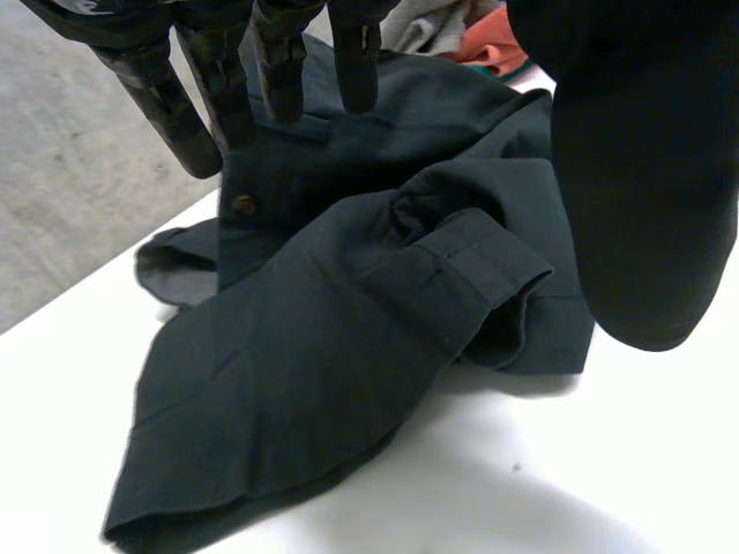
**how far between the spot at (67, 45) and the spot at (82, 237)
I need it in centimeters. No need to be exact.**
Approx. 26 cm.

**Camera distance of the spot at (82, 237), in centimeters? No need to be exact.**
Approx. 65 cm.

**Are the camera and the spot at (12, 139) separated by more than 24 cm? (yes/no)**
Yes.

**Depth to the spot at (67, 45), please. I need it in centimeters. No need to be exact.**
Approx. 61 cm.

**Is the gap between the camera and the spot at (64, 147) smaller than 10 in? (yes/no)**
No.

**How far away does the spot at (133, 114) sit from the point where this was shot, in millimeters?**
Approx. 678 mm.

